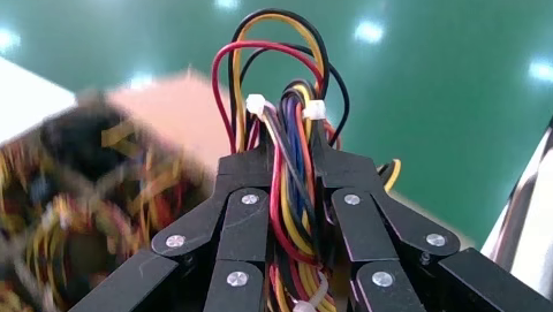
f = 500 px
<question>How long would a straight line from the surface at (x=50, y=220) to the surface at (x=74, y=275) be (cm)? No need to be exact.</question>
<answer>about 6 centimeters</answer>
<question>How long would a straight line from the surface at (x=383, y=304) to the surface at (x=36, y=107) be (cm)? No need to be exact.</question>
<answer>about 91 centimeters</answer>
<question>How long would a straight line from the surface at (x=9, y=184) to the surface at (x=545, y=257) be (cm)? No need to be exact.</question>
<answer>about 44 centimeters</answer>
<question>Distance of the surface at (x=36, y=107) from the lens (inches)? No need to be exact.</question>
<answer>about 34 inches</answer>
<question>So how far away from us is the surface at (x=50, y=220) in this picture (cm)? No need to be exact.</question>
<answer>about 40 centimeters</answer>
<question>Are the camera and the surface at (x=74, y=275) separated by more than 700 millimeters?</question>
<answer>nope</answer>
